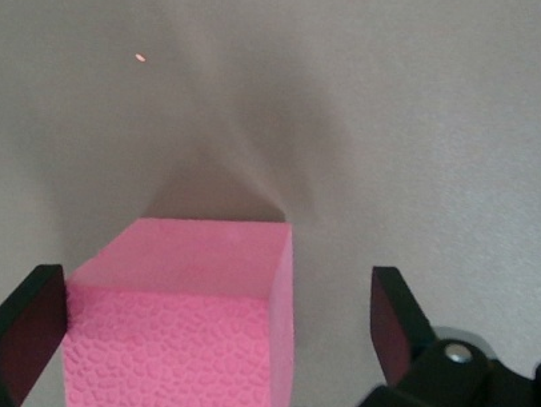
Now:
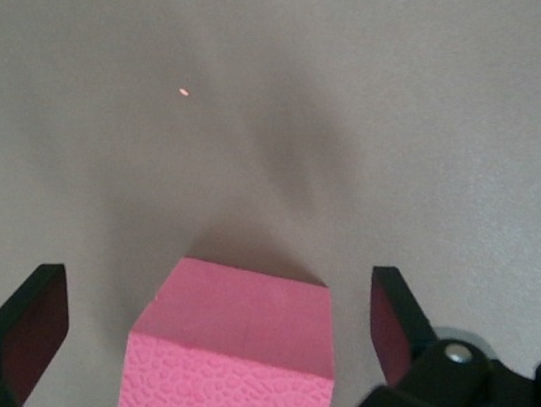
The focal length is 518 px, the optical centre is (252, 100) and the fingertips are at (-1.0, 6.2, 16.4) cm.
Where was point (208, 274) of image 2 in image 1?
[162, 228]
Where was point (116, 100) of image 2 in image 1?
[71, 66]
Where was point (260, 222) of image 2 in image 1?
[222, 180]
